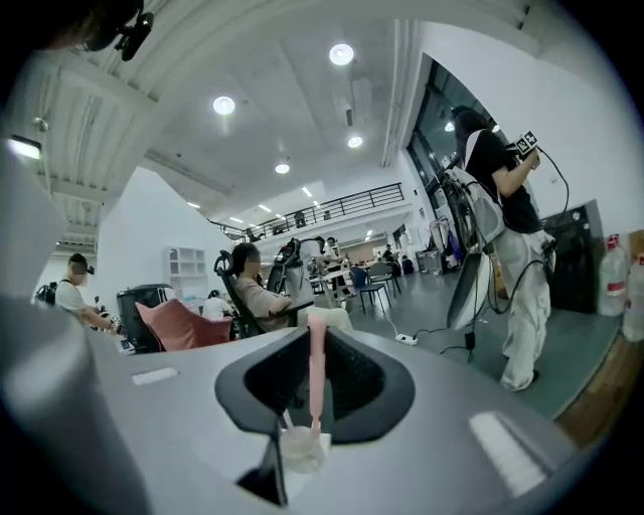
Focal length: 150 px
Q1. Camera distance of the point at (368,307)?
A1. 2.66 m

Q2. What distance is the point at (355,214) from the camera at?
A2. 5.75 m

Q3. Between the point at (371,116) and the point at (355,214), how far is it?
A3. 3.58 m

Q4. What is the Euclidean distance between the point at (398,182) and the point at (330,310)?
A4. 6.20 m

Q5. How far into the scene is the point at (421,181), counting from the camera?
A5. 4.28 m

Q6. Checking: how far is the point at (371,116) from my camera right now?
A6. 3.89 m

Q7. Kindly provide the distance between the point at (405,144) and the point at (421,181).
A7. 1.43 m

